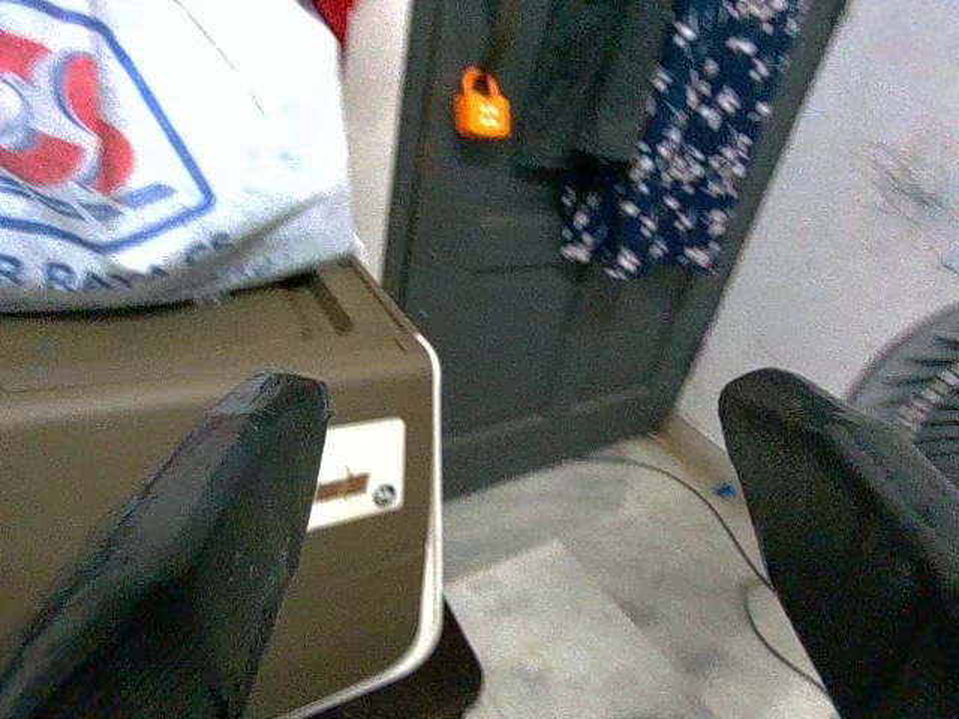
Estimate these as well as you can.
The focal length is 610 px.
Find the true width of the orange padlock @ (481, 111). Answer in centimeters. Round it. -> 7
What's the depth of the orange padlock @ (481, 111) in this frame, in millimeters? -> 722
